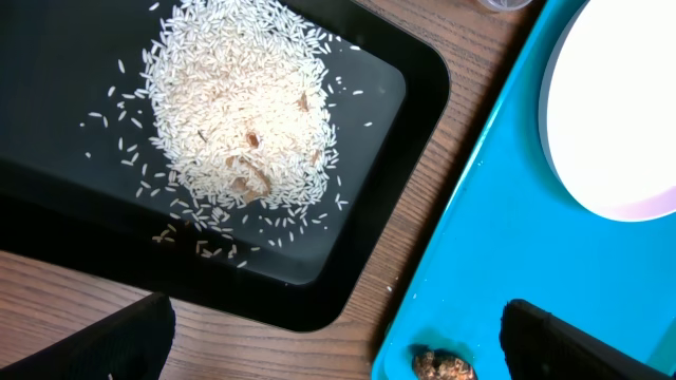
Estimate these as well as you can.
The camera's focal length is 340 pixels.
Query: What's the camera's distance to the black tray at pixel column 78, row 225?
Result: 20.7 centimetres
Query: I need to center on the black tray. Shift left or right?
Result: left
